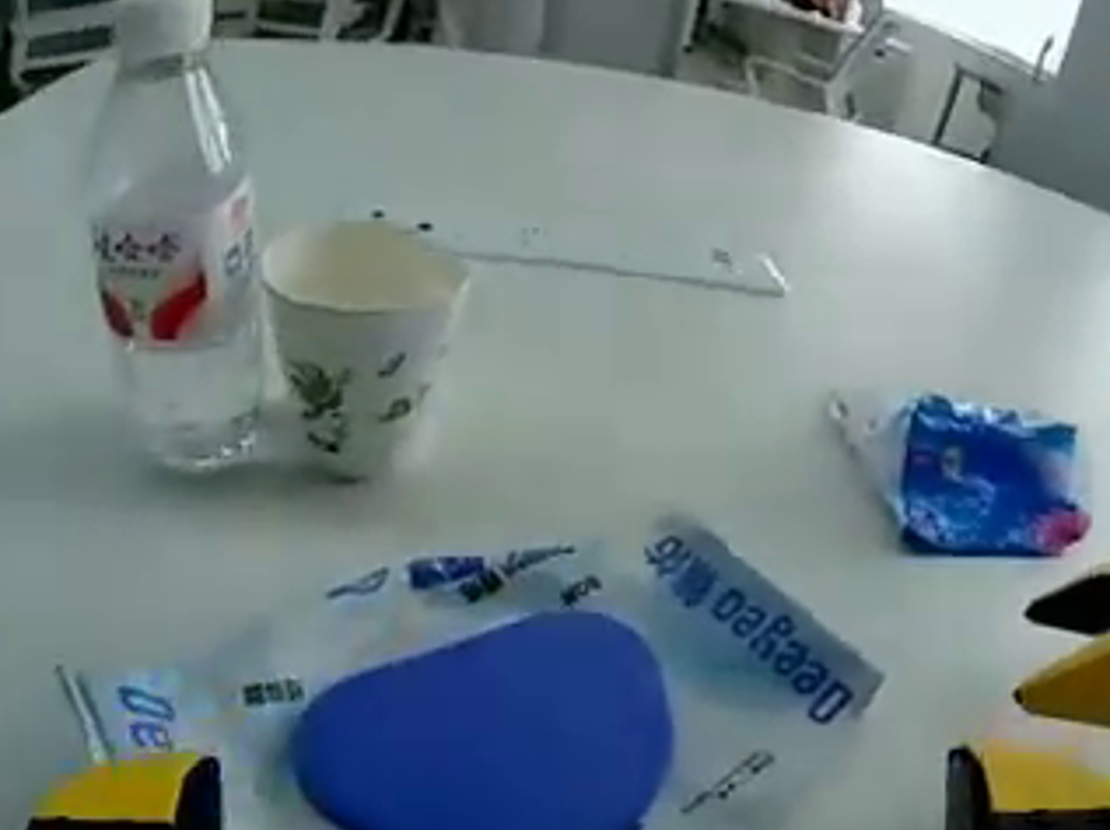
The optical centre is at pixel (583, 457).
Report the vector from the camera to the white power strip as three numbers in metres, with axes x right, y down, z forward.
(-0.051, -0.121, 0.448)

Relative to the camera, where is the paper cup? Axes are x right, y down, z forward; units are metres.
(-0.084, -0.011, 0.249)

